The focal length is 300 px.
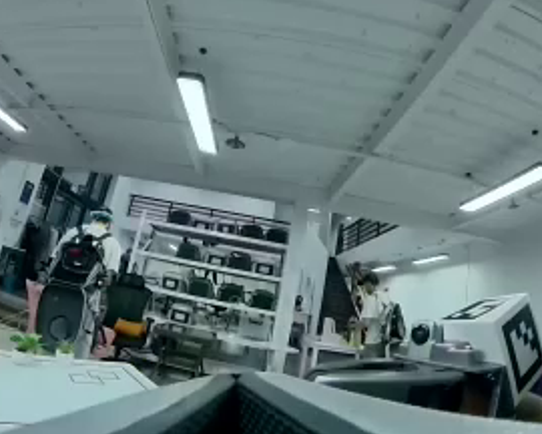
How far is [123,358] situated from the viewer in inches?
124.19

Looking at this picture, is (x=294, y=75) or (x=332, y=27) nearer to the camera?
(x=332, y=27)

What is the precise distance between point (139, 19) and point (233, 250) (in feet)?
9.727

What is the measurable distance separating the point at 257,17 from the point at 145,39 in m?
0.961

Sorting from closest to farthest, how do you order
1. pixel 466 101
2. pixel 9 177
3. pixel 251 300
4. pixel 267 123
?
pixel 466 101, pixel 267 123, pixel 251 300, pixel 9 177

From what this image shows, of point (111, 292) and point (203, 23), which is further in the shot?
point (111, 292)

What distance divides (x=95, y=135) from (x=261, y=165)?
8.079ft

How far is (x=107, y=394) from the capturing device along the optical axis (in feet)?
2.349

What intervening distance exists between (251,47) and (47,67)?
86.06 inches

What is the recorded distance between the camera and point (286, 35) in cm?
203.1

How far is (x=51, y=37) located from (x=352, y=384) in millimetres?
3239

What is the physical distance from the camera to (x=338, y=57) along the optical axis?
216.9cm

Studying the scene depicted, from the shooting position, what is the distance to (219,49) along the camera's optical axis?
2.219 m

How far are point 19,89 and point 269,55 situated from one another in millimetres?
2868

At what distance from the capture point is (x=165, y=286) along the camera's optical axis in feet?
12.564

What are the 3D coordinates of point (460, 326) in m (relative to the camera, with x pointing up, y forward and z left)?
(-0.085, 0.217, -0.152)

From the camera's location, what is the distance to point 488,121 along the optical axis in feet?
8.092

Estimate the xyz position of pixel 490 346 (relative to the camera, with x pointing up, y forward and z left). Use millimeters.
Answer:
(-92, 190, -163)

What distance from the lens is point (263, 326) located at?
3825 millimetres

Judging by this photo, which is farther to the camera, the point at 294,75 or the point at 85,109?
the point at 85,109

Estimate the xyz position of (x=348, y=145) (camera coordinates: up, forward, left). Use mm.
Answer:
(792, 3339, -866)

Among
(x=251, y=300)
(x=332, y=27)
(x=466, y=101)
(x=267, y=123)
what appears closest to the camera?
(x=332, y=27)

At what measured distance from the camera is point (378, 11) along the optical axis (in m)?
1.715
